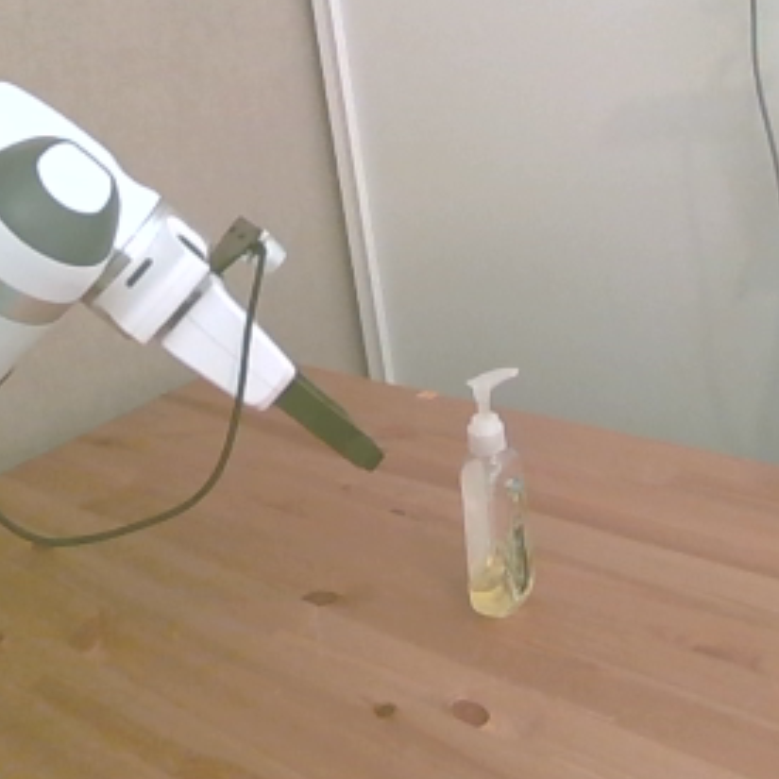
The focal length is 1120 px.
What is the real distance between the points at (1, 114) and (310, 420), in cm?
27.3
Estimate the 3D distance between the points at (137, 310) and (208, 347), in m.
0.048
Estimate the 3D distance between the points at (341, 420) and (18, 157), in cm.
27.0
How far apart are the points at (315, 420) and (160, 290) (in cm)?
14.2
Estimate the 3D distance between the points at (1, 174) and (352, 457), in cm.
29.8
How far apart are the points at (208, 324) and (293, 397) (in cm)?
8.8
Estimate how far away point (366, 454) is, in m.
0.758
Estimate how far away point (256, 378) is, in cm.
67.7
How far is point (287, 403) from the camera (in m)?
0.726
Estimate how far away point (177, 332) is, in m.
0.673
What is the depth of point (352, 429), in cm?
74.9
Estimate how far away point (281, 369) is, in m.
0.684
